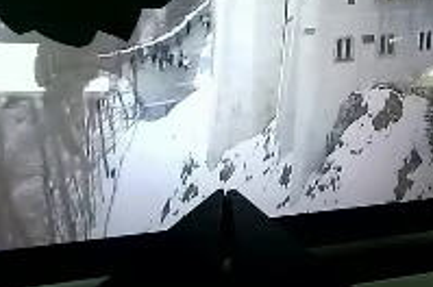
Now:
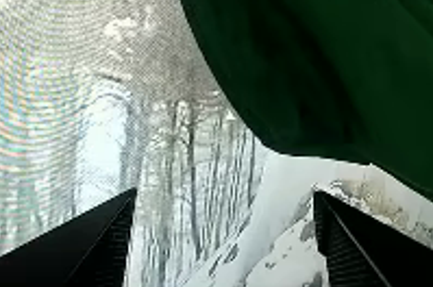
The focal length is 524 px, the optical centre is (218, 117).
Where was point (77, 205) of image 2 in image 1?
[125, 76]
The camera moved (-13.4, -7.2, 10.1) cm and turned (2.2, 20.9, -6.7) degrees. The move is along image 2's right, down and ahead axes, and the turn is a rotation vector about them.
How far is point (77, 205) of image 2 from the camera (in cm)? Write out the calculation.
Same point in image 1: (125, 76)
Lens distortion: small
Corrected for the turn = (125, 76) rotated by (-2.2, -20.9, 6.7) degrees = (-90, 67)
Shift in x = -90 - 77 = -167 px
Pixels from centre = -90 - 218 = -308 px
Depth = (focal length * move right - pixels from centre * move ahead) / shift = (524 * (-13.4) - (-308) * 10.1) / (-167) = (-7021.6 - (-3110.8)) / (-167) = -3910.8 / (-167) = 23.4 cm
